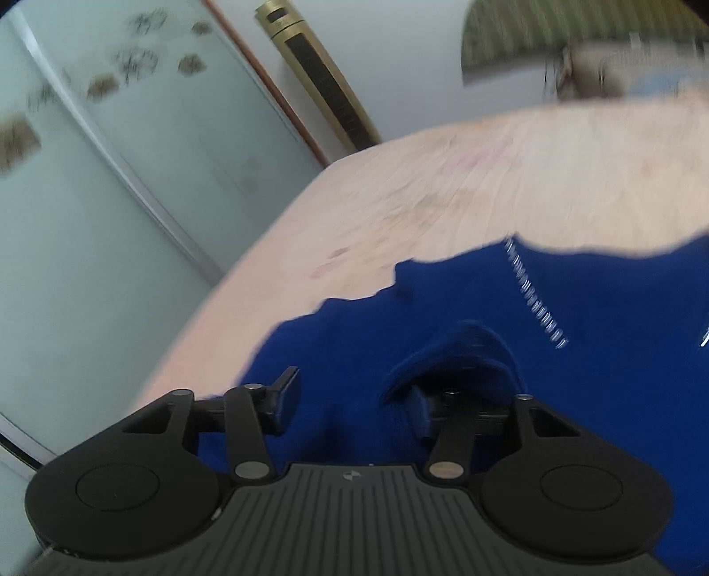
- The spot at pixel column 329, row 362 and the spot at pixel column 466, row 103: distance?
a) 14 inches
b) 7 inches
c) 26 inches
d) 48 inches
- d
- how far apart the spot at pixel column 327, row 404 and the spot at pixel column 420, row 193
a) 11 inches
b) 7 inches
- a
- distance from camera to the spot at pixel column 420, row 193?
a) 21 inches
b) 15 inches
c) 10 inches
- b
